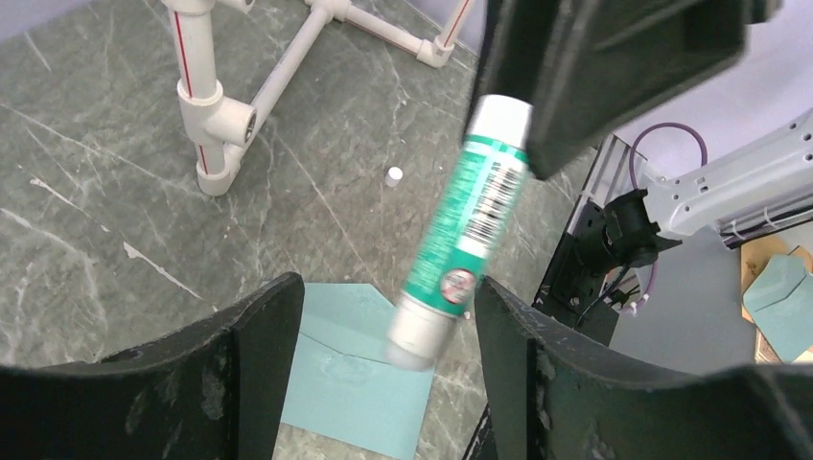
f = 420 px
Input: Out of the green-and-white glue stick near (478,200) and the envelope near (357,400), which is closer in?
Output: The green-and-white glue stick
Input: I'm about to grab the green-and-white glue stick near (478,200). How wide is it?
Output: Roughly 19 mm
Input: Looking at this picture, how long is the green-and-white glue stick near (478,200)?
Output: Roughly 79 mm
